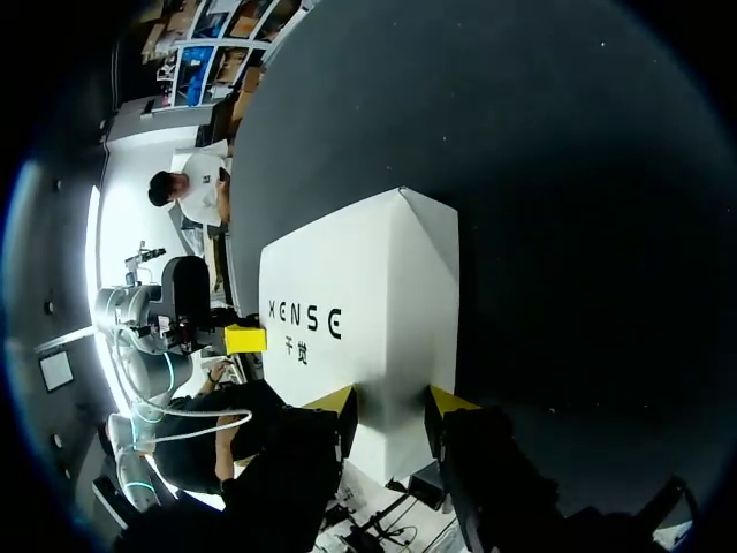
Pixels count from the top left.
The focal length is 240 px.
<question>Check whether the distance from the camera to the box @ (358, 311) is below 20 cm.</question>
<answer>yes</answer>
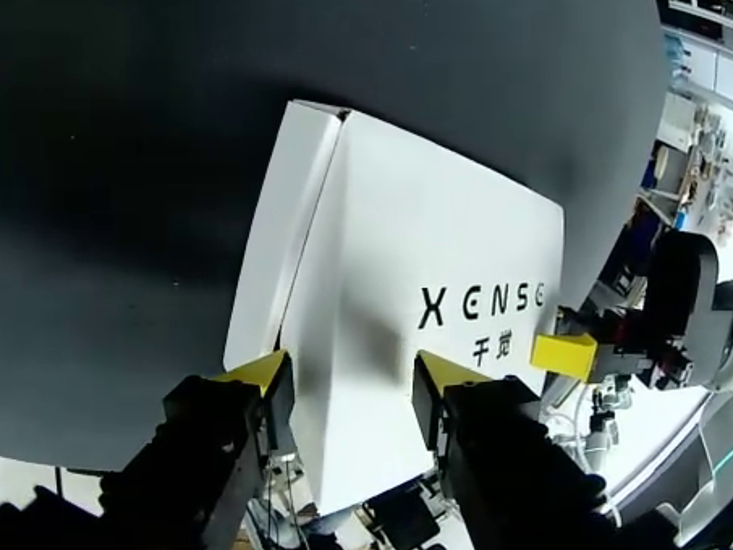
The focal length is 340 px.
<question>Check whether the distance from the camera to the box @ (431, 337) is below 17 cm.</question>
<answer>yes</answer>
